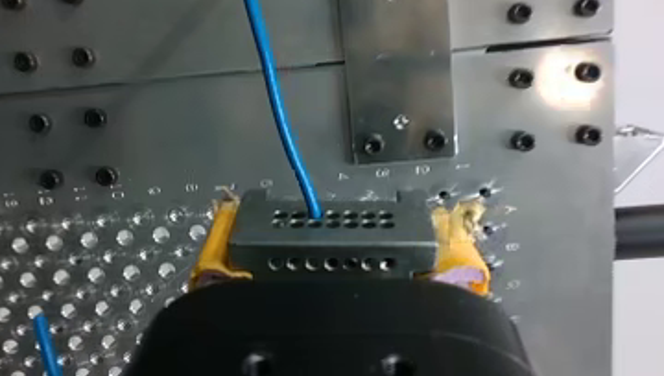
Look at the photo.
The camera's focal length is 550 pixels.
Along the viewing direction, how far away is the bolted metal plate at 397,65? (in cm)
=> Approximately 26.5 cm.
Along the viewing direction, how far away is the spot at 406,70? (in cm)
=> Approximately 26.5 cm.
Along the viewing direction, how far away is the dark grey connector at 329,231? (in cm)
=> Approximately 11.5 cm.
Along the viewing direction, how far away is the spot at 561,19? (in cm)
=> Approximately 25.9 cm.
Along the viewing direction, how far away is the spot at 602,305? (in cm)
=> Approximately 28.5 cm.
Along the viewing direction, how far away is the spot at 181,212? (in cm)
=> Approximately 29.3 cm.
